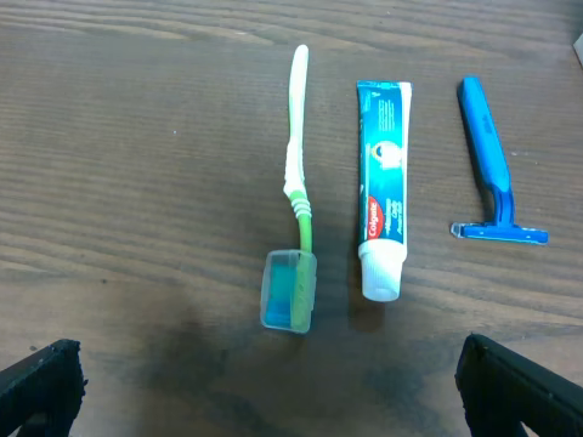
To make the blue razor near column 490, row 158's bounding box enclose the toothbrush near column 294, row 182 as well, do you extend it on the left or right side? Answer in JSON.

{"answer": "left"}

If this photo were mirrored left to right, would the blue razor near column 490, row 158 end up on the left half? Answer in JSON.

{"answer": "yes"}

